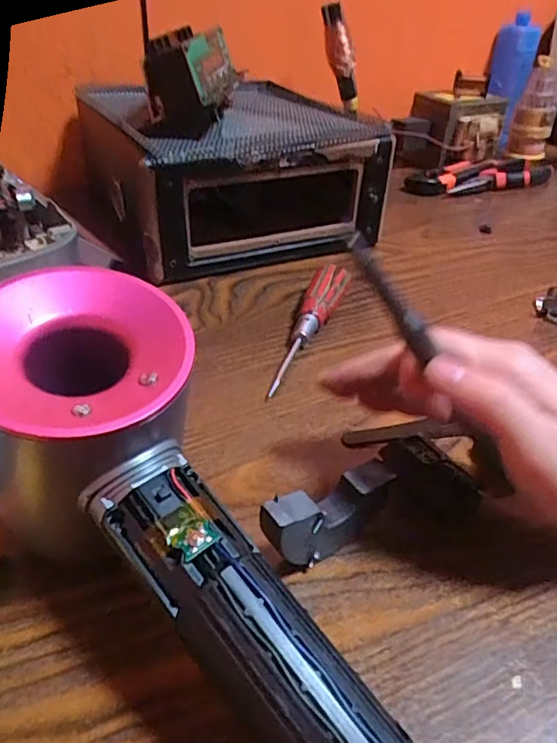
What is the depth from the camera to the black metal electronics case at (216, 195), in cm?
48.3
